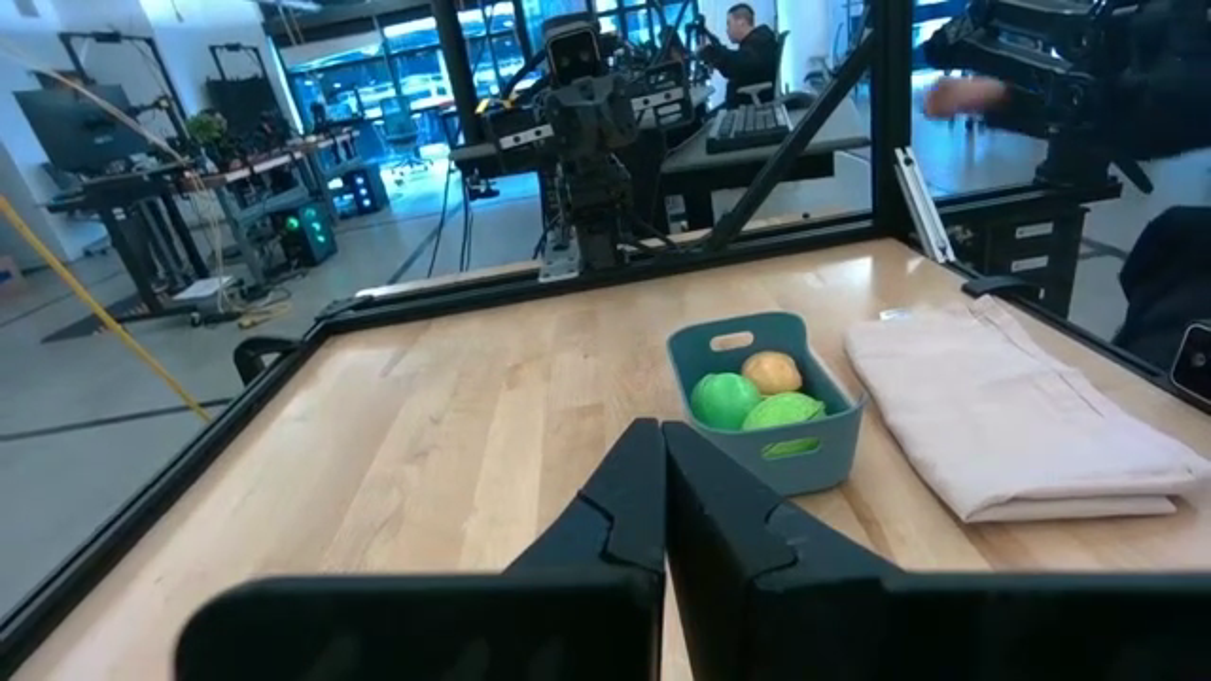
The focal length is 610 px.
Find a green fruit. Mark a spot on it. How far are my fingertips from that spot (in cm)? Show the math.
Where the fingertips would meet: at (667, 453), depth ≈ 11.0 cm
Green fruit: at (725, 396), depth ≈ 39.9 cm
Forward = object depth - fingertip depth = 39.9 - 11.0 = 28.9 cm
Right of the fingertips ≈ 6.5 cm
Down from the fingertips ≈ 1.3 cm
Distance = √(forward² + right² + down²) = √(28.9² + 6.5² + 1.3²) = 29.7 cm
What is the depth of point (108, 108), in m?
3.412
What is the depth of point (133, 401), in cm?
291.0
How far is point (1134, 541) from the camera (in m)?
0.296
